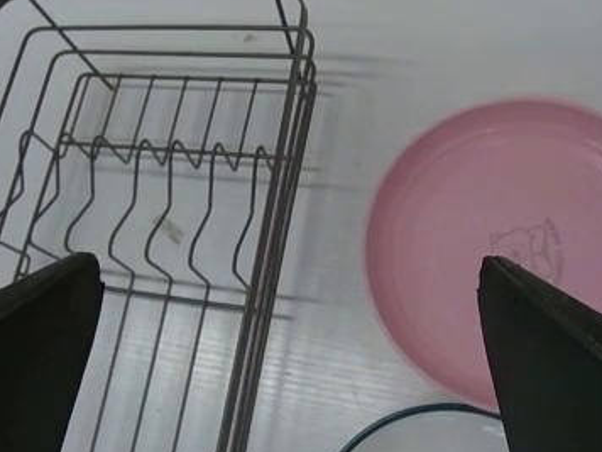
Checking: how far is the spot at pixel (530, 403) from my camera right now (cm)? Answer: About 11.6cm from the camera.
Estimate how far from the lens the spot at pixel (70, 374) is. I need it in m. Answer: The spot at pixel (70, 374) sits about 0.133m away.
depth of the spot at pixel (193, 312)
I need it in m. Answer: Estimated at 0.483m.
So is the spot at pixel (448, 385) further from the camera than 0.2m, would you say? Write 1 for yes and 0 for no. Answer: 1
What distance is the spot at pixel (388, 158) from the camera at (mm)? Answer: 474mm.
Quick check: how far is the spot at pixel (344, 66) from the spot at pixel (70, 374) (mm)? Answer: About 409mm, straight-line.
